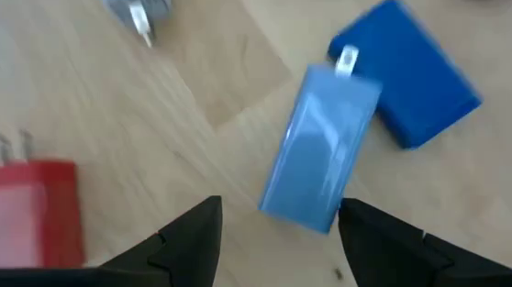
> To aim straight at the red block, how far up or down in the gripper's own frame should the gripper travel? Answer in metres.
0.013 down
> Relative to where the hand is now, is the red block left or right?
left
> What's the approach-axis offset to the red block from the fingertips? Answer in metres. Leave out the unit.
0.014
